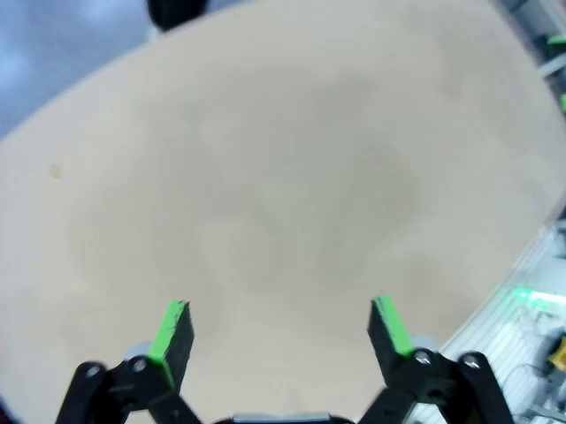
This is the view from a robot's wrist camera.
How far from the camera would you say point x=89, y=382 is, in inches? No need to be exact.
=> 3 inches
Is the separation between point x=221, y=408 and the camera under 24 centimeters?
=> no
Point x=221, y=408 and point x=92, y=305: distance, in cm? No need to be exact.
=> 20 centimeters
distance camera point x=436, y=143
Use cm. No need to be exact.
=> 44 centimeters
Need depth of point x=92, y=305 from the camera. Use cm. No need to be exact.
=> 33 centimeters
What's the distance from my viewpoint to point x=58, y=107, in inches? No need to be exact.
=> 14 inches
